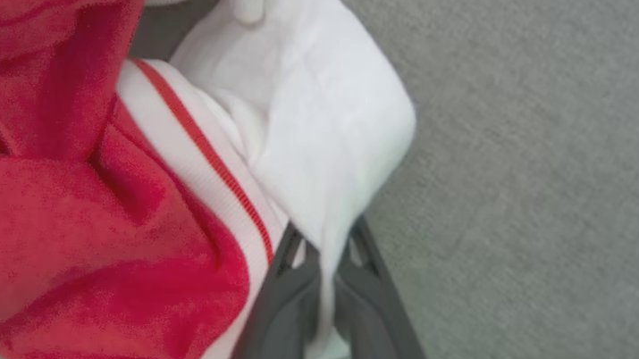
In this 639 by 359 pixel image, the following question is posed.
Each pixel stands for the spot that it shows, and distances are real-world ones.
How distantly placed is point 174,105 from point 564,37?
0.146 metres

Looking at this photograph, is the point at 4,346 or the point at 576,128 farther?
the point at 576,128

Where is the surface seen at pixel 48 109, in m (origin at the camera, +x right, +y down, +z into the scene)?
(-0.065, -0.017, 0.105)

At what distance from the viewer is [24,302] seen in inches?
3.98

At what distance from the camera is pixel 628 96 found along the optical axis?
166mm

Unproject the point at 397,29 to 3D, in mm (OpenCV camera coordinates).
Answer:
(29, -55, 161)

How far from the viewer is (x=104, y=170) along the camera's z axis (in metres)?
0.116

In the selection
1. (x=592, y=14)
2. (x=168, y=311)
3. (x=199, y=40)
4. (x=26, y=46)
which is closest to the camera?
(x=26, y=46)

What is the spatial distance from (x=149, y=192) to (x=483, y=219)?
11.1 cm

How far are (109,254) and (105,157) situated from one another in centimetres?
2.6

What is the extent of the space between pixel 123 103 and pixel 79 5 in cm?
2.7

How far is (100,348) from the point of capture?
11.5 cm

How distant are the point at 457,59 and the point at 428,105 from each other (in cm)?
2.2

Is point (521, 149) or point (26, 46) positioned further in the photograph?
point (521, 149)

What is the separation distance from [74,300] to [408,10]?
145 millimetres

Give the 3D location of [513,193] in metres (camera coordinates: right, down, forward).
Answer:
(0.070, 0.005, 0.156)

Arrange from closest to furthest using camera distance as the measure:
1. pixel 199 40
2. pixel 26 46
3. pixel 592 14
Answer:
1. pixel 26 46
2. pixel 199 40
3. pixel 592 14

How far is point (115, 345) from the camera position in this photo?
0.115m

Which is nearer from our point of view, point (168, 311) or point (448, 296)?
point (168, 311)

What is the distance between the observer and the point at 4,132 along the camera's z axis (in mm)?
97

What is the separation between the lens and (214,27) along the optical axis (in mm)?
149

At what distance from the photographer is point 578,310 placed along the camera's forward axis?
15.3 cm

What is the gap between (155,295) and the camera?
0.120 m
